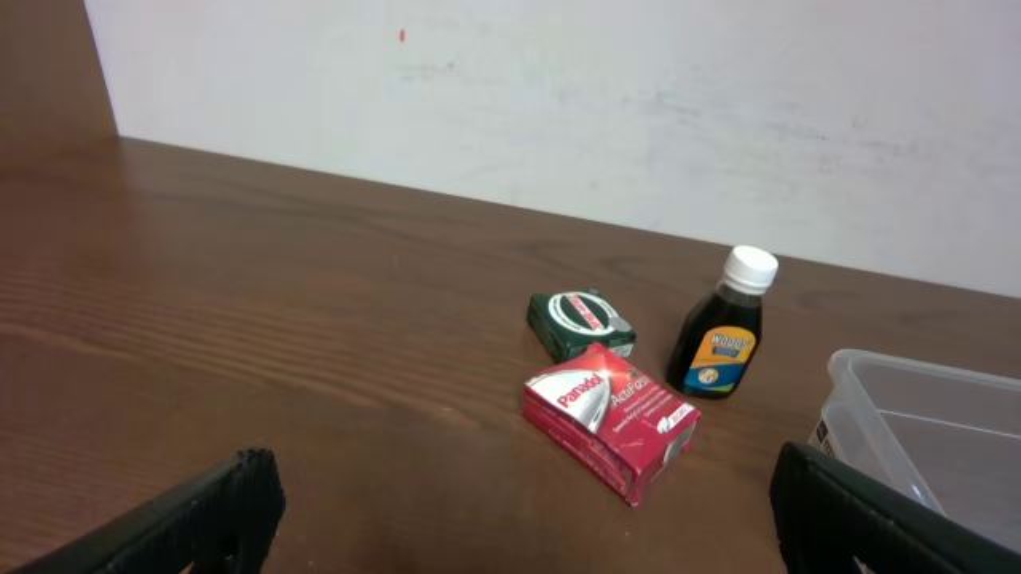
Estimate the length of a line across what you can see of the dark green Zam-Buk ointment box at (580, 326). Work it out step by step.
Real span ≈ 7.2 cm
Edges: (534, 329), (628, 323)
Span in pixels = √((628 - 534)² + (329 - 323)²) = 94 px
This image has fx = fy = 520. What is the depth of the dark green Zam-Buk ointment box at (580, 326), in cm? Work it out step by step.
Distance from the camera = focal length × real span / span in pixels = 520 × 7.2 / 94 = 39.8 cm
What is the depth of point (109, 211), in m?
0.483
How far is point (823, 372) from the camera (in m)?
0.424
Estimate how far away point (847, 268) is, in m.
0.605
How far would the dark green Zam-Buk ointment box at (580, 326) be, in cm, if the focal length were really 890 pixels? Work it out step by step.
Distance from the camera = focal length × real span / span in pixels = 890 × 7.2 / 94 = 68.2 cm
